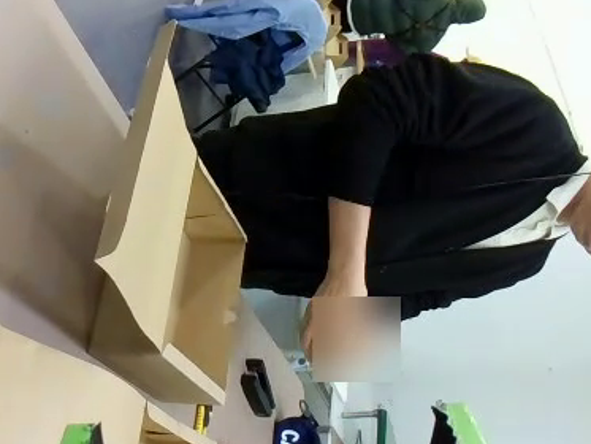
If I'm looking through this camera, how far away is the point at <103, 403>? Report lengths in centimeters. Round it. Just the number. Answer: 43
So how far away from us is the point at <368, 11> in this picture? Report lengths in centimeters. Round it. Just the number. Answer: 318
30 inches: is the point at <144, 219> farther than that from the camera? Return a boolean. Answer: false
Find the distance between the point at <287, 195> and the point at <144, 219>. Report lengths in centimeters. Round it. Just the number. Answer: 52
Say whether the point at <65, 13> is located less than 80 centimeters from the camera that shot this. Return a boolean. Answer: false
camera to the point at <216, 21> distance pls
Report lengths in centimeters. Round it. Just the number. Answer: 246
